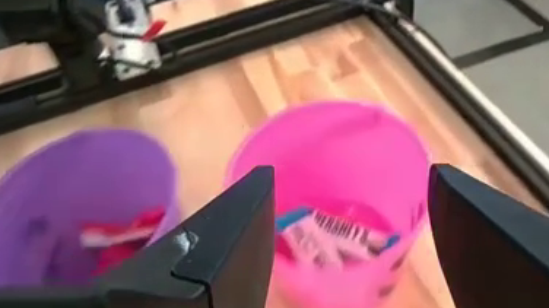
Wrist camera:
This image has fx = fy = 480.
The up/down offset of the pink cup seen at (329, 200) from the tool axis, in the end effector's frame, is 0.176 meters down.
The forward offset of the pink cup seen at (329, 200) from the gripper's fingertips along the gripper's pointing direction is 0.284 meters.
